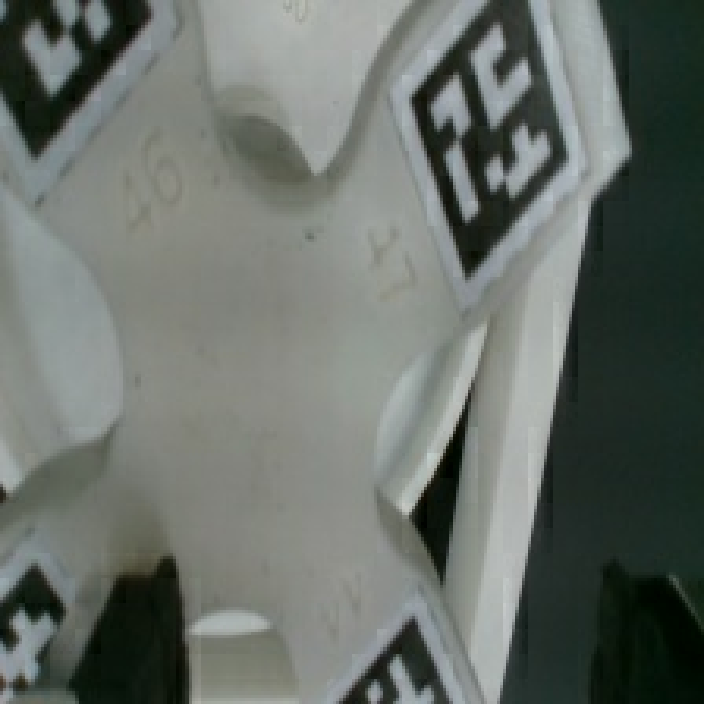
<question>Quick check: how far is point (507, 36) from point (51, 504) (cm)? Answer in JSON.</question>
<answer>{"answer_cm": 7.9}</answer>
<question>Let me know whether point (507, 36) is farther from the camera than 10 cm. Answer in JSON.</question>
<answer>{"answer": false}</answer>
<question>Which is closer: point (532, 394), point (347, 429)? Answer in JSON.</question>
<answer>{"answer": "point (347, 429)"}</answer>
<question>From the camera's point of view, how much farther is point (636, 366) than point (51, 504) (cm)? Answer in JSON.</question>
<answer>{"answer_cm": 16.9}</answer>
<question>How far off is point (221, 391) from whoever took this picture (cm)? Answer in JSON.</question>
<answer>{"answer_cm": 7.9}</answer>
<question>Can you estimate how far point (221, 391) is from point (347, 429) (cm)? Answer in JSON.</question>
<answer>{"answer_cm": 2.0}</answer>
